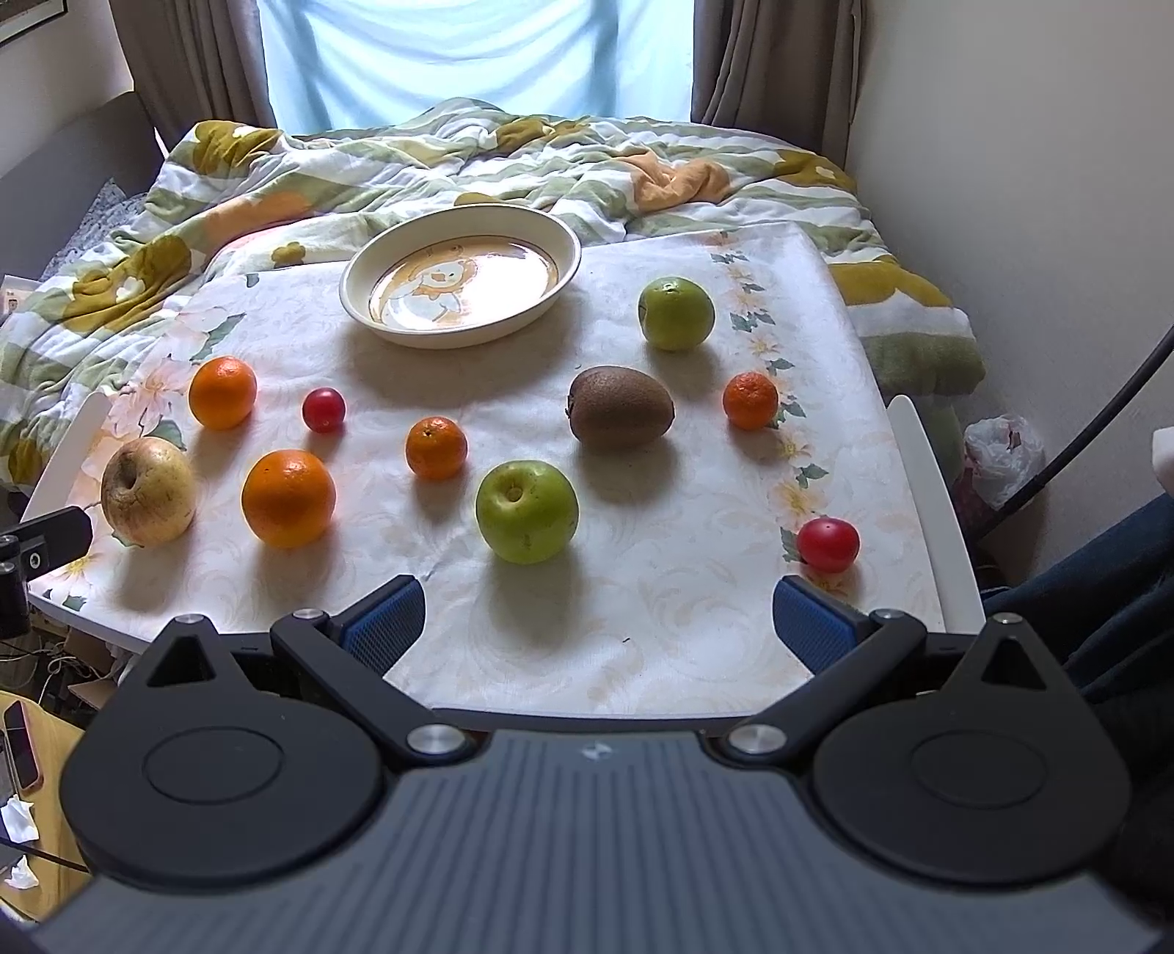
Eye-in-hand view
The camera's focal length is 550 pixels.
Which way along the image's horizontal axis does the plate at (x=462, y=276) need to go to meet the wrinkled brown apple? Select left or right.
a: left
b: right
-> a
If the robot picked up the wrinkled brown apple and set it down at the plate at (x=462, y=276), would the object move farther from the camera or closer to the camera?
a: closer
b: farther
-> b
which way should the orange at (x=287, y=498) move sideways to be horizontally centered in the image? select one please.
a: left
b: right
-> b
